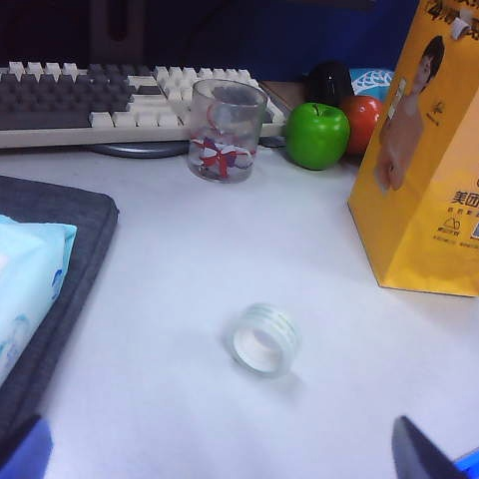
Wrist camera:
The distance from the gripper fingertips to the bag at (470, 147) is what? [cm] 29.7 centimeters
